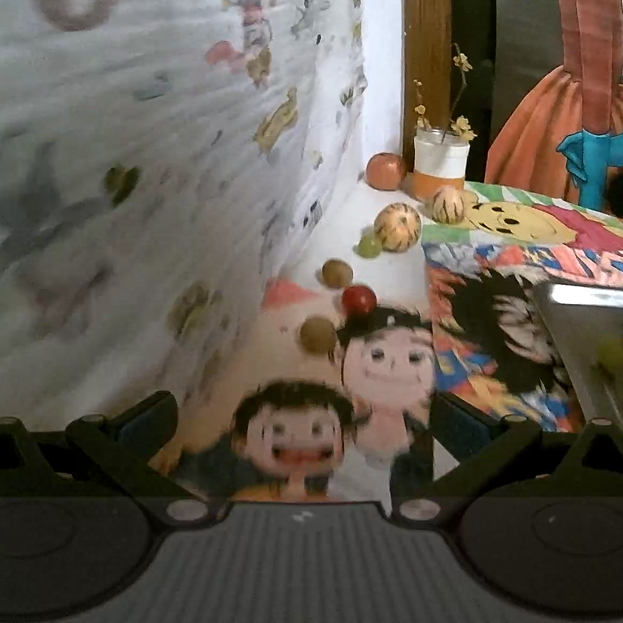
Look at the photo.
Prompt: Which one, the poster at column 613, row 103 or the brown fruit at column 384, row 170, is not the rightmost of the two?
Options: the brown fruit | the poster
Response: the brown fruit

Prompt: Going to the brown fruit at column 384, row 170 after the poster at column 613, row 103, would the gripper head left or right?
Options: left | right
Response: left

